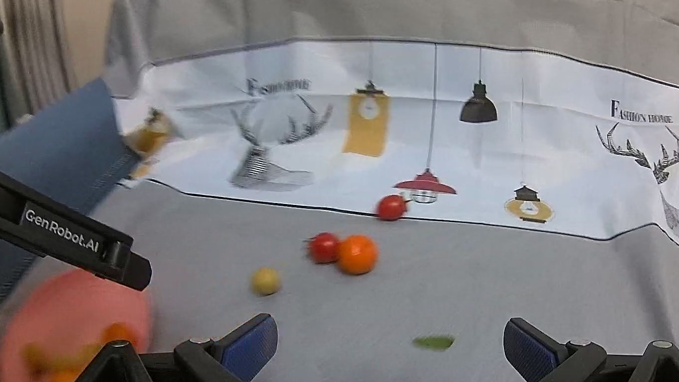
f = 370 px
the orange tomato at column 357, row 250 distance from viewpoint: 35.3cm
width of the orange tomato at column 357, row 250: 3.8cm
